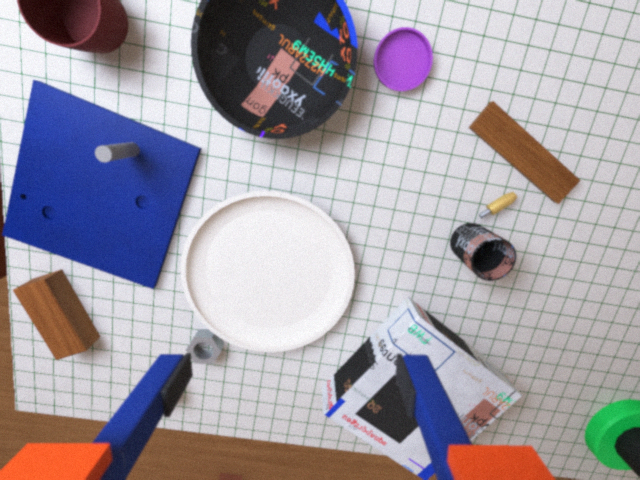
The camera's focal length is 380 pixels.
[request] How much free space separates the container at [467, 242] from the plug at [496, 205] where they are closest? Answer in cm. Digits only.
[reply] 0.7
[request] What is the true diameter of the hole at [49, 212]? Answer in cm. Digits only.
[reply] 1.4
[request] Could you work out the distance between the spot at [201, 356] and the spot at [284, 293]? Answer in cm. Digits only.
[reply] 11.4
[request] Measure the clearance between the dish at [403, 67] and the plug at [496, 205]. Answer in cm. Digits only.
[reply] 13.4
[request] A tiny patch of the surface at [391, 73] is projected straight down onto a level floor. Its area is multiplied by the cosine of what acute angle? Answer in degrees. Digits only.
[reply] 0
